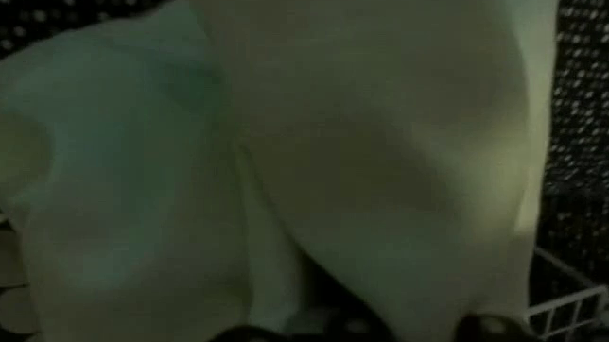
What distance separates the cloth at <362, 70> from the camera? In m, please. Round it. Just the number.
0.14

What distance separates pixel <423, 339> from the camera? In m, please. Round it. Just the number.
0.14

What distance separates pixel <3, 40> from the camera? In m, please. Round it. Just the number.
0.29

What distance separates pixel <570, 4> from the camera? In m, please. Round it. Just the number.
0.41

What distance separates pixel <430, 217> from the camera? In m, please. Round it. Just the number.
0.14

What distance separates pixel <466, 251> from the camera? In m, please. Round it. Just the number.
0.14

